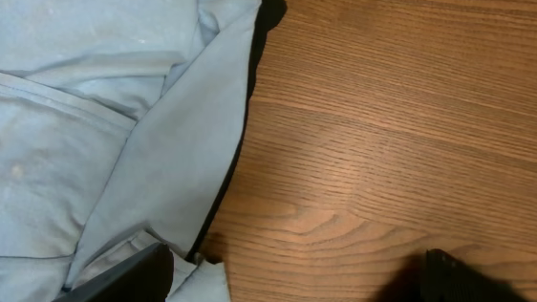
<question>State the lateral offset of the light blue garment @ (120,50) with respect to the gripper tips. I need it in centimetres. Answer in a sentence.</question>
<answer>Compared with the fingertips, the light blue garment @ (120,50) sits off to the side by 14.2 cm left.</answer>
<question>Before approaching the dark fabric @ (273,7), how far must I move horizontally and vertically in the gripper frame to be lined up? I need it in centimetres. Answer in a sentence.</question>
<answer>The in-plane displacement from the gripper axis to the dark fabric @ (273,7) amounts to 2.2 cm left and 6.6 cm up.</answer>
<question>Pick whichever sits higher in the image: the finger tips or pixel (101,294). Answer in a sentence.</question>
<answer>In the image, the finger tips appear higher than pixel (101,294).</answer>
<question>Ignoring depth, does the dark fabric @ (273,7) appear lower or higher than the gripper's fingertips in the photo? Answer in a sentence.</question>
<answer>The dark fabric @ (273,7) is higher in the photo.</answer>
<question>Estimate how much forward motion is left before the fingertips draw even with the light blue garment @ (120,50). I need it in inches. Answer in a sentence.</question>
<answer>Counting only the direction the gripper points, the light blue garment @ (120,50) is ahead of the jaw tips by 7.3 in.</answer>
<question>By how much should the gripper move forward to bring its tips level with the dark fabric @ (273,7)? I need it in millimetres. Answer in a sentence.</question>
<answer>In the pointing direction, the distance still to close between the jaws and the dark fabric @ (273,7) is 229 mm.</answer>
